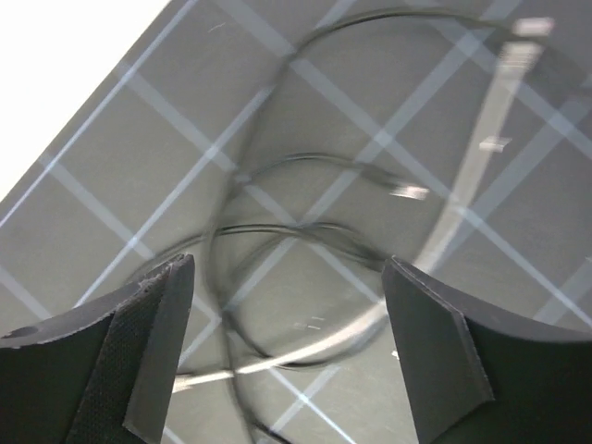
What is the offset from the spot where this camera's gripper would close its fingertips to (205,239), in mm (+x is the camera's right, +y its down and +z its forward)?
(-79, -5, 179)

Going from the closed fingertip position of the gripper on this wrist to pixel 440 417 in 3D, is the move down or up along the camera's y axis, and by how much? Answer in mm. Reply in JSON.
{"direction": "down", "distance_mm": 34}

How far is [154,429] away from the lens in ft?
0.354

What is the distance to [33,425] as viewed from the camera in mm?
61

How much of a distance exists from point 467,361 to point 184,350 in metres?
0.297

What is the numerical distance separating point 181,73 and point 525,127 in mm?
309

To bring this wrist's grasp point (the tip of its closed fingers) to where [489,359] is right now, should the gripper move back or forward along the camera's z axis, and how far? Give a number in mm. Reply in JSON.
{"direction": "back", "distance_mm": 77}

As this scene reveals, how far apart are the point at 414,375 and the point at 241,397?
0.251m

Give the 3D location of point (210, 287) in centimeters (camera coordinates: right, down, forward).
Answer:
(-7.8, 5.7, 32.8)

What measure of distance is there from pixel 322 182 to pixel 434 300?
9.04 inches

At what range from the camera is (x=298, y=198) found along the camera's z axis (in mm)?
323

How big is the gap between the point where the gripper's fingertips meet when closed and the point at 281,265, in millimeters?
176

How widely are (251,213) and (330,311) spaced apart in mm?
112

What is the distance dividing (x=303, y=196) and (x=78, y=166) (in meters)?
0.212

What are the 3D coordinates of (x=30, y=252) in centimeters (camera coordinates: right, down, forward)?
(-25.0, 2.7, 33.7)

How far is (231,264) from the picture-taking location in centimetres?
32.7

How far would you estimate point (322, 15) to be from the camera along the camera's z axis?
0.322 meters

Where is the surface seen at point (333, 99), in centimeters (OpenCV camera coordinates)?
(3.2, -11.0, 32.1)

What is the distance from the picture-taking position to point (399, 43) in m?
0.319

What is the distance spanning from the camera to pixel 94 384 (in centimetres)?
7.6

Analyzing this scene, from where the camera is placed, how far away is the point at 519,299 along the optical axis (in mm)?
311

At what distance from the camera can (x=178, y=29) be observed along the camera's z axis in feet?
1.080
